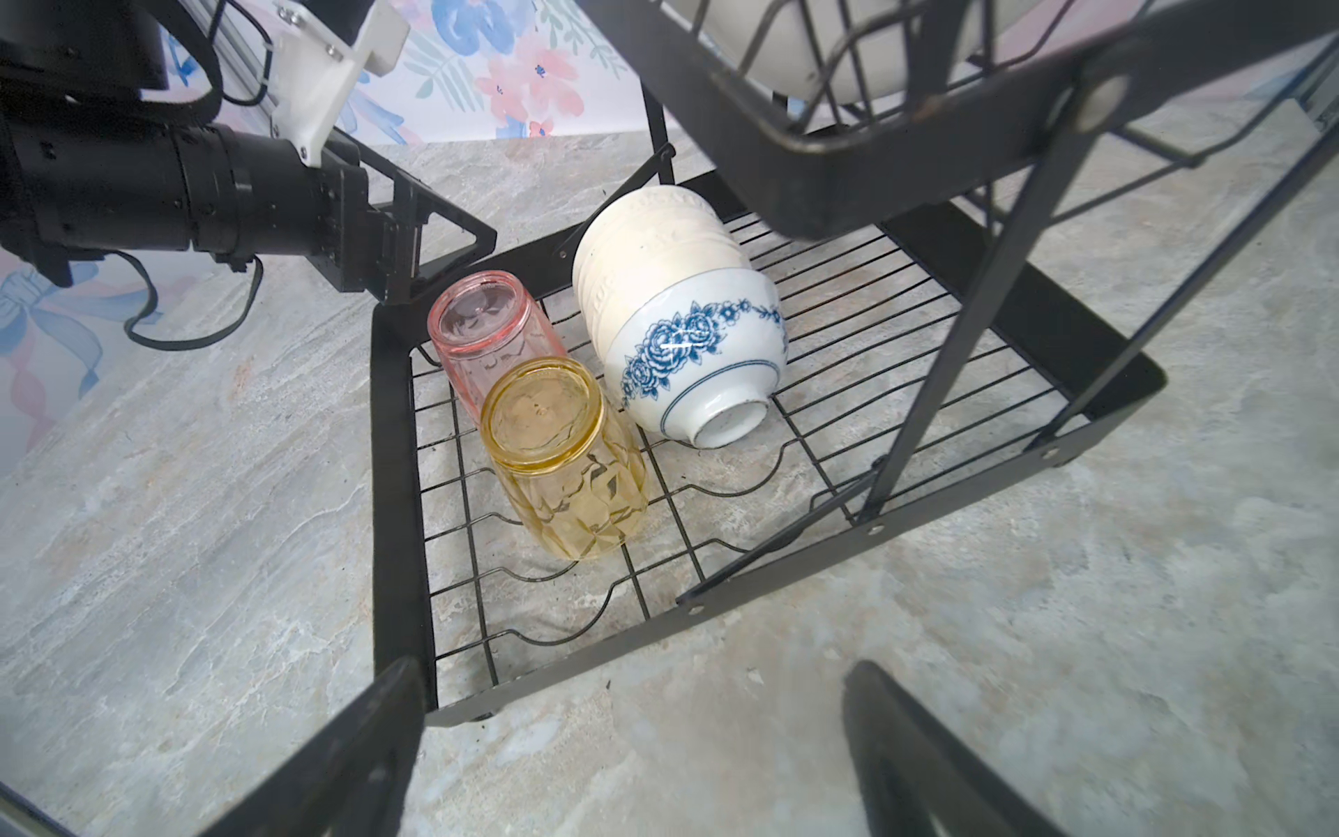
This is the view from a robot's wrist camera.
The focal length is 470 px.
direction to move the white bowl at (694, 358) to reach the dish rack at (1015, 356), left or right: right
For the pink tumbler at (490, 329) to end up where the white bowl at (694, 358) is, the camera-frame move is 11.5 centimetres to the right, 1.8 centimetres down and 2.0 centimetres back.
